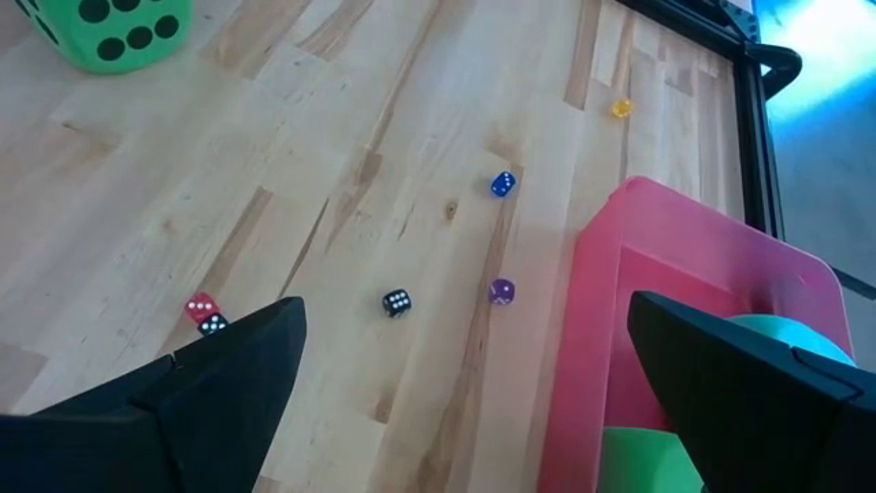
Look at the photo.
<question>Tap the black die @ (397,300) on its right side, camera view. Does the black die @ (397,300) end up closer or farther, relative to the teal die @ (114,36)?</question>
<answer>Closer.</answer>
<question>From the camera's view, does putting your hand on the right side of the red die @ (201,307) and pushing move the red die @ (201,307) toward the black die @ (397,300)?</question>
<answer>No.</answer>
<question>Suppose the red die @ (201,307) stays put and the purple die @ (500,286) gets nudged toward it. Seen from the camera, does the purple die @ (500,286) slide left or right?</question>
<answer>Left.</answer>
